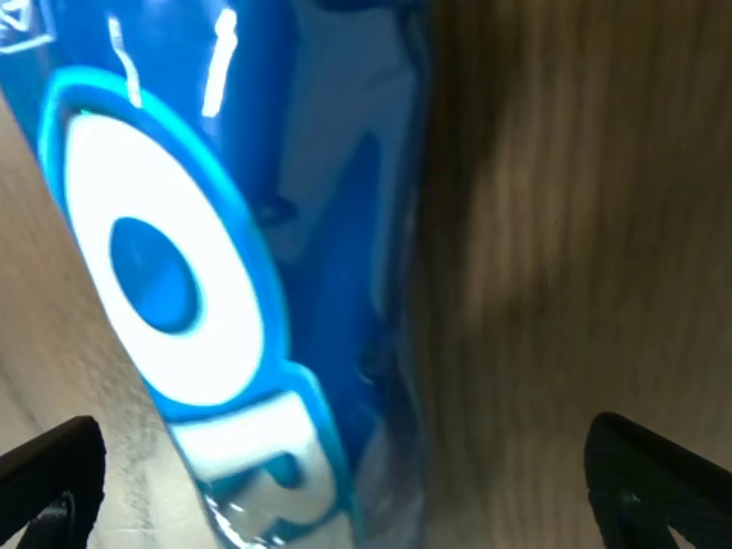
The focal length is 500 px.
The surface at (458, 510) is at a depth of 14.0 centimetres.
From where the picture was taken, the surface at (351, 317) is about 5.2 centimetres away.
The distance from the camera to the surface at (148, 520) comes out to 13.4 centimetres.
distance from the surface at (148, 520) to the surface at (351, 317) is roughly 11.9 centimetres
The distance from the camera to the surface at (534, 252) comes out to 9.6 centimetres.
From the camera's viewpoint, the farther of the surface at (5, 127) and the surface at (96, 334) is the surface at (96, 334).
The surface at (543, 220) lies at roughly 9.2 centimetres from the camera.
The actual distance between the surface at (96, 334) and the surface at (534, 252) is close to 8.9 centimetres.
